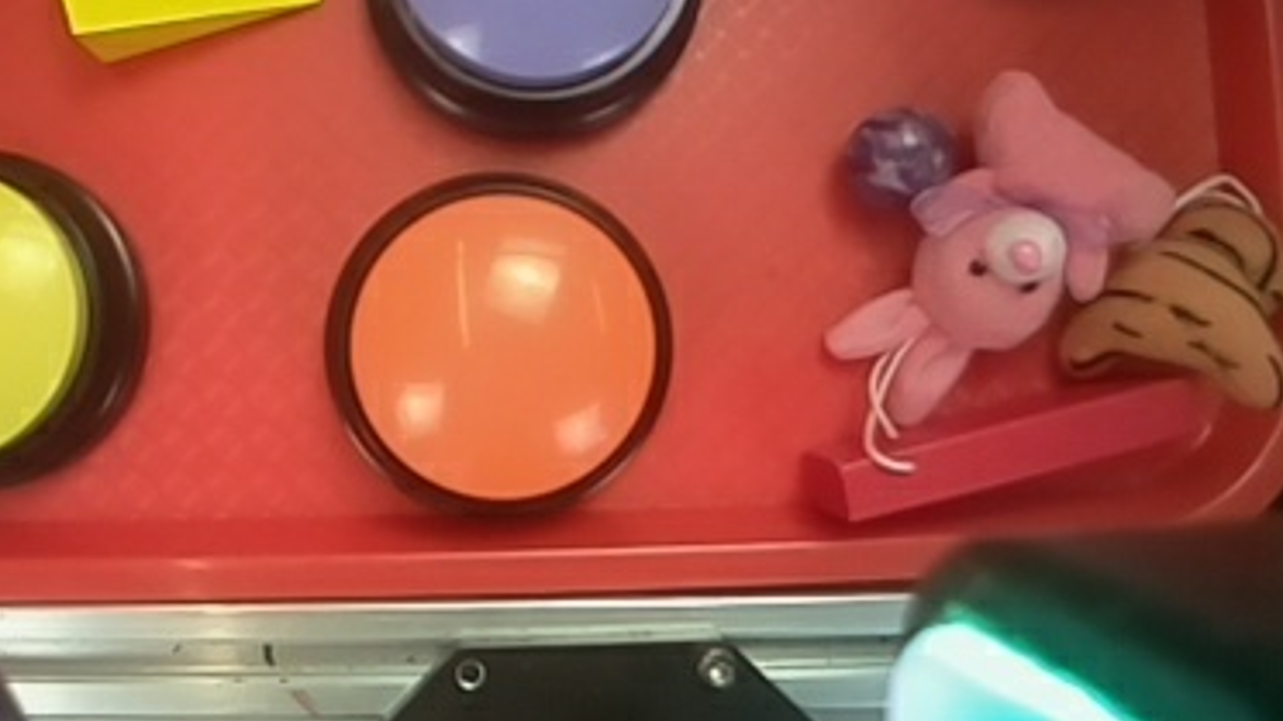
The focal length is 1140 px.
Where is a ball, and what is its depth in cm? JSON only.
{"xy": [898, 153], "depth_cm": 27.5}
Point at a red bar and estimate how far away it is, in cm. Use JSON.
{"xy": [1012, 460], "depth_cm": 27.8}
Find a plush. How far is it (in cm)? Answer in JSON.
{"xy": [984, 263], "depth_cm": 27.4}
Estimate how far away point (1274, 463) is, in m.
0.29
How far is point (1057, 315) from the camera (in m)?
0.29
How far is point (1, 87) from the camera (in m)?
0.30
